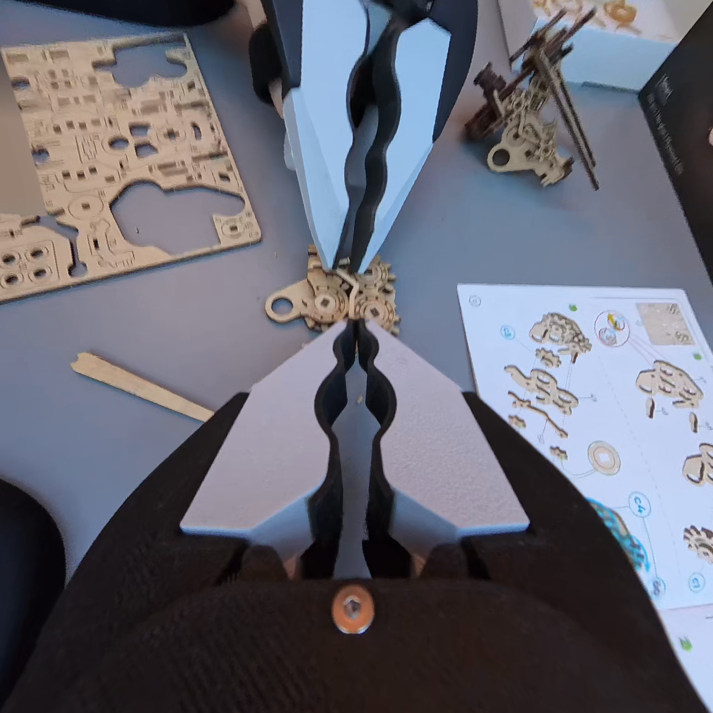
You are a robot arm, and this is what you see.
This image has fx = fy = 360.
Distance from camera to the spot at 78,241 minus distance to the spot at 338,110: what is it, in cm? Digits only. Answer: 3.5
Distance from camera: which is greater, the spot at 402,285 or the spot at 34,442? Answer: spot at 402,285
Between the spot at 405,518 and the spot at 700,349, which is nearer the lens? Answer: spot at 405,518
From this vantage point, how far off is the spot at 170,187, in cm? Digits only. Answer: 19.0
